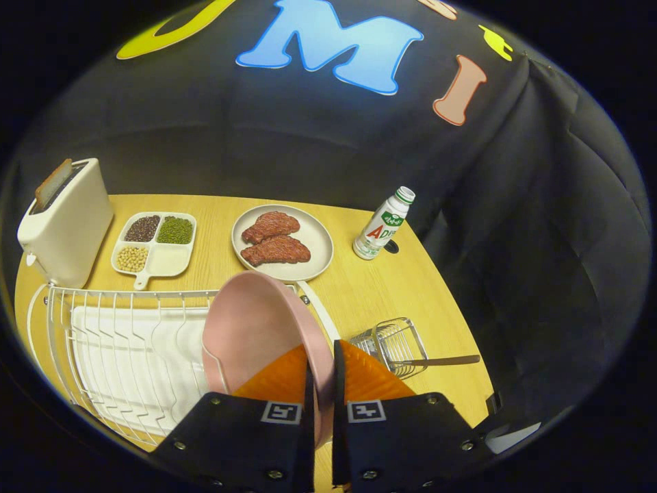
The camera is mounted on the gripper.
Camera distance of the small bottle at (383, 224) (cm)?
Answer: 42.5 centimetres.
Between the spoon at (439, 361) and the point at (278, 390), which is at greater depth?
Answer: The spoon at (439, 361).
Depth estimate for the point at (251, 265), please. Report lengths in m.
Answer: 0.368 metres.
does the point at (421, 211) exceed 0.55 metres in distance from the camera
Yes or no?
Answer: Yes.
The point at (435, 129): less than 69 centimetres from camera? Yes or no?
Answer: Yes.
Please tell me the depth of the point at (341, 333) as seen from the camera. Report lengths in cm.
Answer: 34.7 centimetres.
